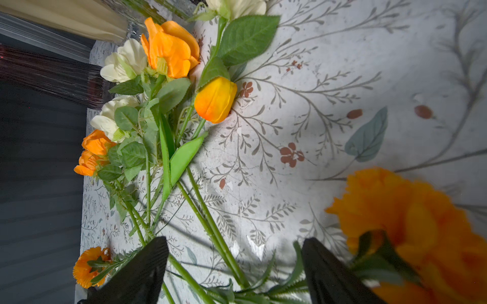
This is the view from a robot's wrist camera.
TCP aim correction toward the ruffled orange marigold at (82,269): 12.0 inches left and 10.3 inches down.
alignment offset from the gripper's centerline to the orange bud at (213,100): 0.9 inches left and 2.1 inches up.
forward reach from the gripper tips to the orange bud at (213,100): 3.8 inches.
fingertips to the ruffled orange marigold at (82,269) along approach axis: 5.3 inches.
